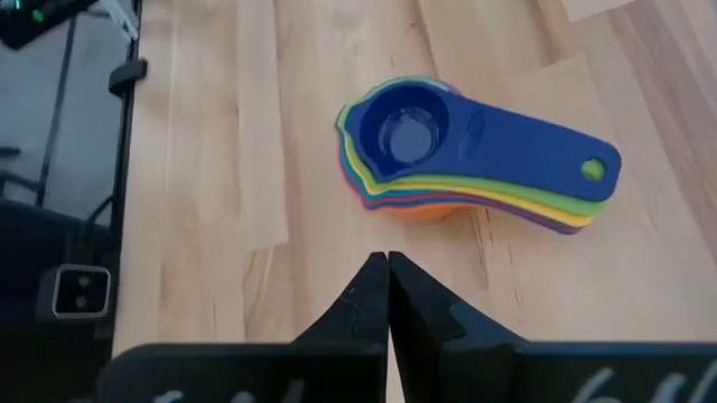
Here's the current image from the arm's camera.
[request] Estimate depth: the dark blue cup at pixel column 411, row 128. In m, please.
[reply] Somewhere near 0.207 m.
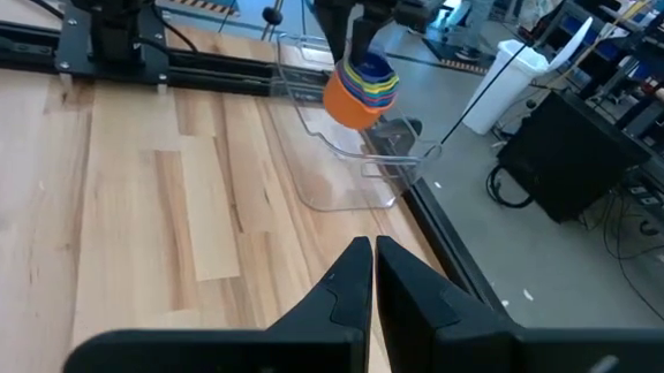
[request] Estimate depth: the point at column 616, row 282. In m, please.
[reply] Somewhere near 2.087 m.
